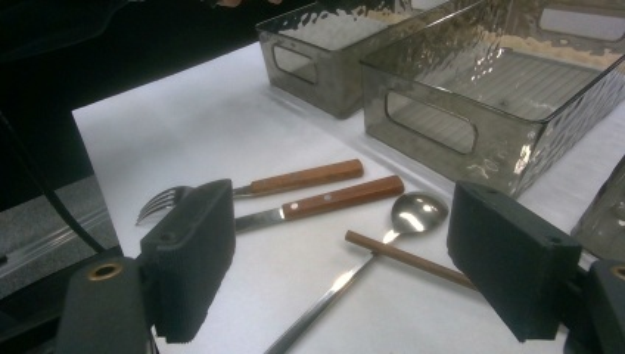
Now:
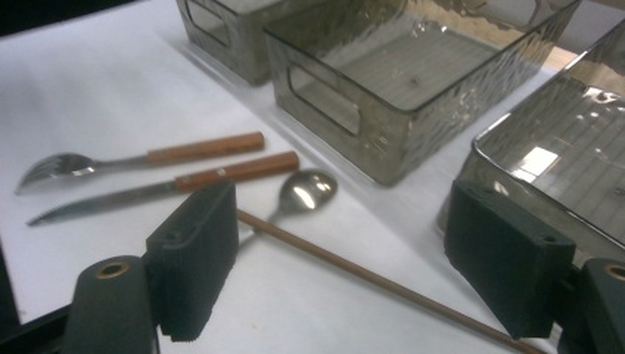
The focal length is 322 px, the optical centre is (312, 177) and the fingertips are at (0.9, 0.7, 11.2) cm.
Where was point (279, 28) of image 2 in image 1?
[374, 59]
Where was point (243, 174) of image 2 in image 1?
[350, 199]
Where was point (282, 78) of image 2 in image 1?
[376, 107]
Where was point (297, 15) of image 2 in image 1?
[388, 47]
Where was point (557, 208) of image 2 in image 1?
out of view
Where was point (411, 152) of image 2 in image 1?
[532, 167]
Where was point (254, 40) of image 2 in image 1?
[344, 75]
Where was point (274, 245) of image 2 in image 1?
[396, 268]
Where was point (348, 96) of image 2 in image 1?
[460, 114]
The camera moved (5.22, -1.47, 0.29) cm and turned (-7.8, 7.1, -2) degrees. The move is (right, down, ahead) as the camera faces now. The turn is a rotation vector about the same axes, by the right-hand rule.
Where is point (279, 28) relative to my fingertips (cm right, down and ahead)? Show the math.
Same point in image 1: (374, 59)
Lens distortion: small
Corrected for the turn = (374, 59) rotated by (7.8, -7.1, 2) degrees = (341, 11)
Shift in x = 341 − 279 = 62 px
Pixels from centre = 341 − 312 = 29 px
Depth = (focal length × move right − pixels from centre × move ahead) / shift = (322 × 5.22 − 29 × 0.29) / 62 = (1680.84 − 8.41) / 62 = 1672.43 / 62 = 27.0 cm
Right of the camera = (x − centre x) × depth / focal length = (279 − 312) × 27.0 / 322 = -2.8 cm
Down from the camera = (y − centre y) × depth / focal length = (28 − 177) × 27.0 / 322 = -12.5 cm
Offset = (right, down, depth) − fingertips = (-2.8, -12.5, 27.0) − (0.9, 0.7, 11.2) = (-3.7, -13.2, 15.8) cm
Between the fingers? no
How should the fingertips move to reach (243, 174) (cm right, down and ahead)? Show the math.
Same point in image 1: (350, 199)
Lens distortion: small
Corrected for the turn = (350, 199) rotated by (7.8, -7.1, 2) degrees = (310, 156)
Shift in x = 310 − 243 = 67 px
Pixels from centre = 310 − 312 = -2 px
Depth = (focal length × move right − pixels from centre × move ahead) / shift = (322 × 5.22 − (-2) × 0.29) / 67 = (1680.84 − (-0.58)) / 67 = 1681.42 / 67 = 25.1 cm
Right of the camera = (x − centre x) × depth / focal length = (243 − 312) × 25.1 / 322 = -5.4 cm
Down from the camera = (y − centre y) × depth / focal length = (174 − 177) × 25.1 / 322 = -0.2 cm
Offset = (right, down, depth) − fingertips = (-5.4, -0.2, 25.1) − (0.9, 0.7, 11.2) = (-6.3, -0.9, 13.9) cm
Between the fingers? no
